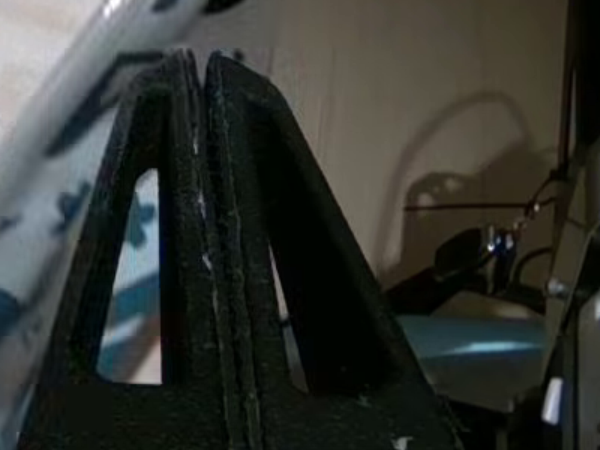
**Question:** What is the distance between the camera and pixel (575, 383)?
**Answer:** 0.49 meters

**Question:** What is the distance between the camera and pixel (405, 161)?
**Answer:** 1.23 meters

**Question:** What is the distance between the camera and pixel (363, 155)?
**Answer:** 1.21 meters

**Question:** What is the distance between the camera and pixel (494, 27)?
**Answer:** 1.35 meters

